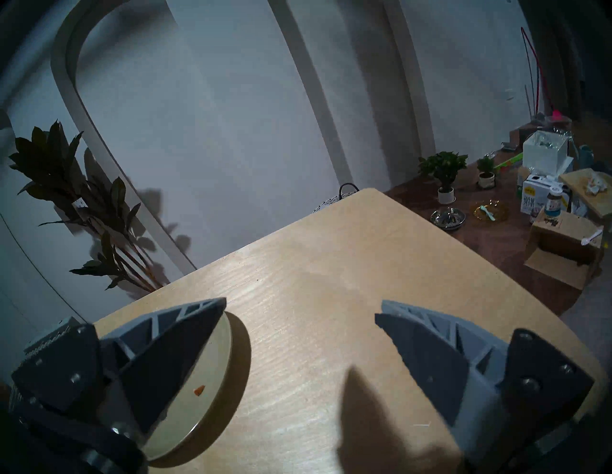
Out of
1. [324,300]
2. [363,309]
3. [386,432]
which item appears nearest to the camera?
[386,432]

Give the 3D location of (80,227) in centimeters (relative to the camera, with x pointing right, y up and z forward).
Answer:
(-147.2, 7.0, 131.5)

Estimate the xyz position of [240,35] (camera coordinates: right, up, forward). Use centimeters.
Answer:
(-33.7, 109.1, 108.9)

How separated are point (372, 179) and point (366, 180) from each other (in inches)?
2.13

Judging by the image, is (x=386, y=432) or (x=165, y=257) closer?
(x=386, y=432)

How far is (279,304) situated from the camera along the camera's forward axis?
28.3cm

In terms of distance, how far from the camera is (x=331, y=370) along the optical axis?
0.196 metres

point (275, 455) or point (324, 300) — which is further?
point (324, 300)

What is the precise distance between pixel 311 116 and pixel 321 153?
0.235 metres

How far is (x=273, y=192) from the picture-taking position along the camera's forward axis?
1.545m

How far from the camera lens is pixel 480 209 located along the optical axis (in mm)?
1310

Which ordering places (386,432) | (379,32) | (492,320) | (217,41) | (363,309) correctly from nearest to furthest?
(386,432)
(492,320)
(363,309)
(217,41)
(379,32)

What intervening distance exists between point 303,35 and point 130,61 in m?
1.089

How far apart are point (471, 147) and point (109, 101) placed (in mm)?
2617

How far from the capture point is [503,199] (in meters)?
1.294

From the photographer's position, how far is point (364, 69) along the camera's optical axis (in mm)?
1471

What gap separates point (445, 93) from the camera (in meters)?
1.455

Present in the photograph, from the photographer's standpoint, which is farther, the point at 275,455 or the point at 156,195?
the point at 156,195

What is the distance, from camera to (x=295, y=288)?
29.4 centimetres

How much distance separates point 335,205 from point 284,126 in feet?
3.725

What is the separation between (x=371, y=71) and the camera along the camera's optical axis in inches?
58.40

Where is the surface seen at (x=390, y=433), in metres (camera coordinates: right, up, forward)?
(0.060, -0.136, 0.140)

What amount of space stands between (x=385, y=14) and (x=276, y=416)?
2.112 meters
